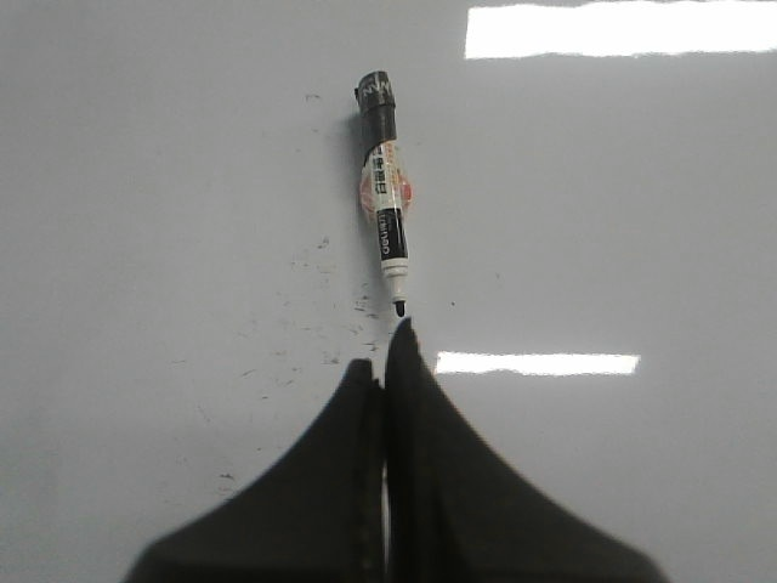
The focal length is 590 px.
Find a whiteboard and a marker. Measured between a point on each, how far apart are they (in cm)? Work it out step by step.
Whiteboard: at (146, 184), depth: about 35.3 cm
Marker: at (385, 202), depth: about 32.4 cm
Gap in the image plane: about 14.2 cm
Depth gap = 35.3 - 32.4 = 2.9 cm
Distance = sqrt(gap in the image plane^2 + depth gap^2) = sqrt(14.2^2 + 2.9^2) = 14.5 cm
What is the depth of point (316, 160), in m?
0.356
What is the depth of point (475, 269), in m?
0.343
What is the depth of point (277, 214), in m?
0.349
